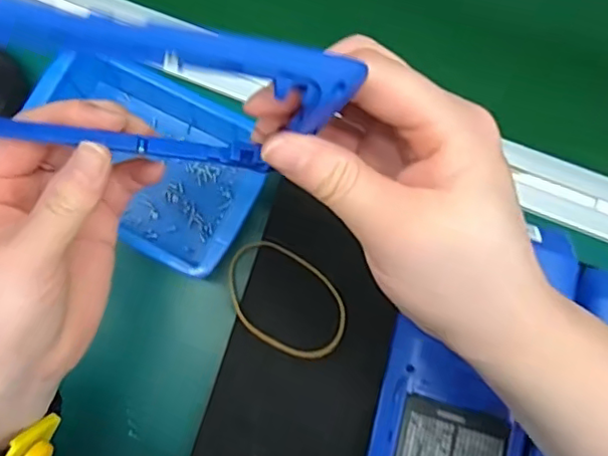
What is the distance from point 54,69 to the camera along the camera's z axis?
341 millimetres

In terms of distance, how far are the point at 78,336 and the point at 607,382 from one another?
7.91 inches

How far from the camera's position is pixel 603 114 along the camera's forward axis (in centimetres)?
43.4

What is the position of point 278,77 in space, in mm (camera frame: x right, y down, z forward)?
(-8, -46, 173)

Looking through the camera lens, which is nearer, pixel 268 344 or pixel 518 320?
pixel 518 320

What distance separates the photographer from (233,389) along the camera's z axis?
1.207 feet

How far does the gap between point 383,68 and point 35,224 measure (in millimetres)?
137

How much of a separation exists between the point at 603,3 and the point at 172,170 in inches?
12.72

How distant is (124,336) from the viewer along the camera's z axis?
0.447 meters

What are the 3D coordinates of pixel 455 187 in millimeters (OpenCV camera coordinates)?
(48, -14, 199)

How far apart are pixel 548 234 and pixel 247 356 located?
18.7cm

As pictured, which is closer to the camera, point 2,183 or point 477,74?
point 2,183

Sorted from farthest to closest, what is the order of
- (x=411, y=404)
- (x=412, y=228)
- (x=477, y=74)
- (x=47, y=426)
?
(x=477, y=74), (x=411, y=404), (x=47, y=426), (x=412, y=228)

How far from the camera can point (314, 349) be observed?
372 mm

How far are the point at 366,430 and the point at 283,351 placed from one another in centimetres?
6.4

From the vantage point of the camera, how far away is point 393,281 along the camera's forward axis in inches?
8.06

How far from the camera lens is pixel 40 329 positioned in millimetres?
225

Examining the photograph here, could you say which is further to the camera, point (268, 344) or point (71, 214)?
point (268, 344)

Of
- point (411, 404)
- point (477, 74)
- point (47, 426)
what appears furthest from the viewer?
point (477, 74)

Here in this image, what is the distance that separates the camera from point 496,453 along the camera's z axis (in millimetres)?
353

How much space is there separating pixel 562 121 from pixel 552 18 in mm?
76

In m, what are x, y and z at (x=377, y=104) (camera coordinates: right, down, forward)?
(0.023, -0.041, 0.195)

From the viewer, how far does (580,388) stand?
221 millimetres
